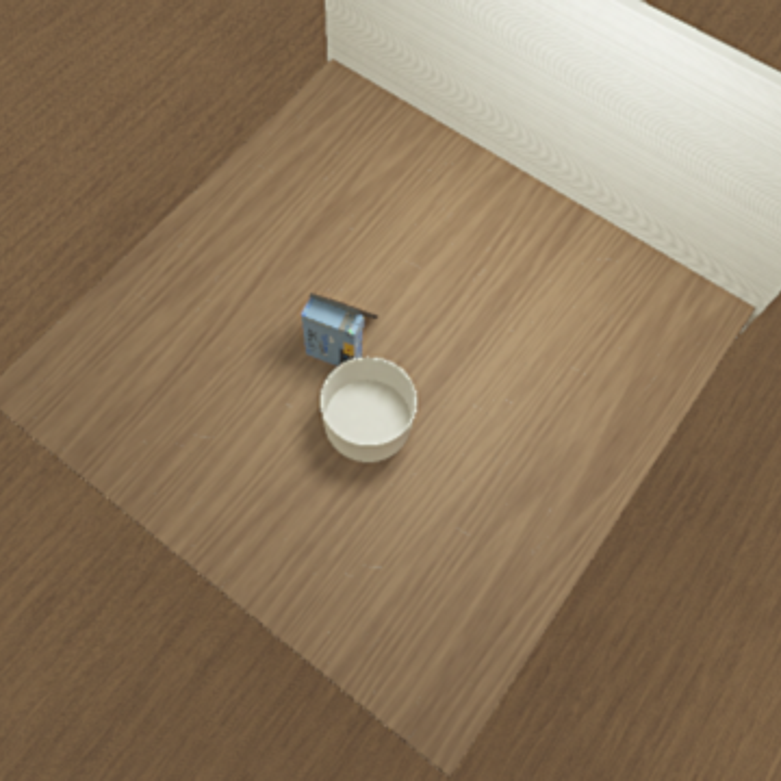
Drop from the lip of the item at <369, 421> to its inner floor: 7 centimeters
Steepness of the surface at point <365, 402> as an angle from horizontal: 0 degrees
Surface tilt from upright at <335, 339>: 1 degree
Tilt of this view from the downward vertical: 24 degrees
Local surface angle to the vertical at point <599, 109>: 0 degrees
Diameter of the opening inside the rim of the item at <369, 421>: 13 centimeters
